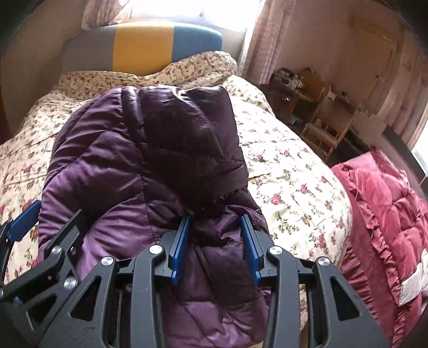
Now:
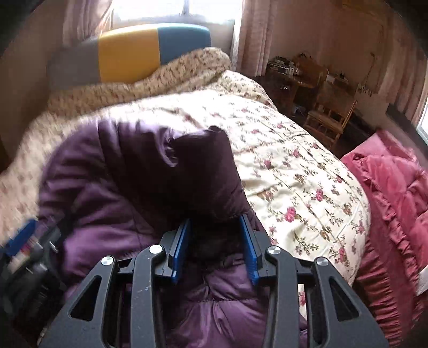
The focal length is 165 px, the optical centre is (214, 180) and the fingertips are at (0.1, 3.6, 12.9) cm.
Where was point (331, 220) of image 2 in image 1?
[313, 211]
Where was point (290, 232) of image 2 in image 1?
[274, 213]
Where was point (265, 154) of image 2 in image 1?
[259, 150]
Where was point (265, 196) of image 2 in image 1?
[255, 182]
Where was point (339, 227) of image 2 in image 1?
[319, 218]
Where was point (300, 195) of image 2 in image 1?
[286, 186]
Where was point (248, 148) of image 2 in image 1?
[244, 143]
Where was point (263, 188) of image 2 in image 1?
[254, 175]
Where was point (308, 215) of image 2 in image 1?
[292, 202]
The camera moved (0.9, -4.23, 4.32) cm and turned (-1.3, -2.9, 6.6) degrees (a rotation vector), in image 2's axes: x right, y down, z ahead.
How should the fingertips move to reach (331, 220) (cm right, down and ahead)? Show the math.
Match in image 1: (313, 211)
Lens distortion: too large to triangulate
Estimated depth ≈ 24.4 cm
Right of the camera ≈ 22.0 cm
Down from the camera ≈ 7.6 cm
Offset = (right, down, depth) - fingertips = (22.0, 7.6, 24.4) - (0.1, 3.6, 12.9) = (21.9, 4.0, 11.5) cm
Would closing now pinch that exact spot? no
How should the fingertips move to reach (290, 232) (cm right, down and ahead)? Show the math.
Match in image 1: (274, 213)
Lens distortion: too large to triangulate
Estimated depth ≈ 22.6 cm
Right of the camera ≈ 11.7 cm
Down from the camera ≈ 8.1 cm
Offset = (right, down, depth) - fingertips = (11.7, 8.1, 22.6) - (0.1, 3.6, 12.9) = (11.6, 4.5, 9.7) cm
Would closing now pinch that exact spot? no
